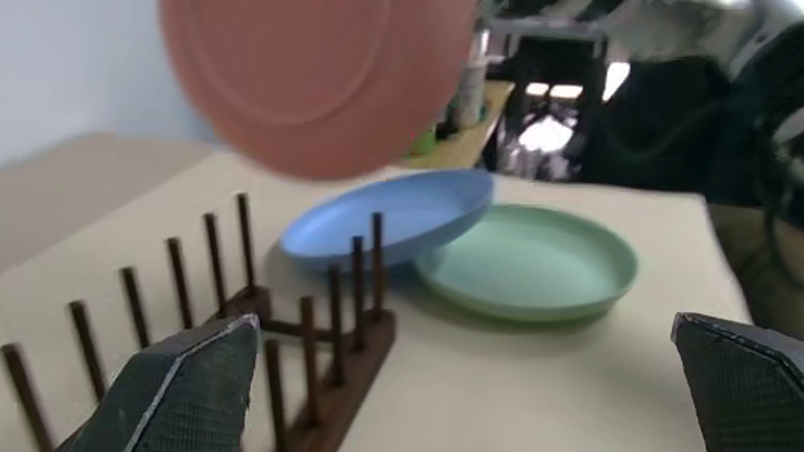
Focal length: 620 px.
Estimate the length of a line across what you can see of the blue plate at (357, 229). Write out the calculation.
Physical span ~ 16.9 cm
Edge pixels: (282, 247), (490, 199)
Span in pixels = sqrt((490 - 282)**2 + (247 - 199)**2) = 213 px
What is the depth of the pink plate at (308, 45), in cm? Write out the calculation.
Physical span ~ 13.5 cm
Edge pixels: (168, 45), (468, 45)
Span in pixels = 468 - 168 = 300 px
Distance = focal length * physical span / span in pixels = 620 * 13.5 / 300 = 27.9 cm
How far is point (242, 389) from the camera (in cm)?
9.3
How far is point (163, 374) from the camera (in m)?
0.07
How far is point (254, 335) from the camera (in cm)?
10.0
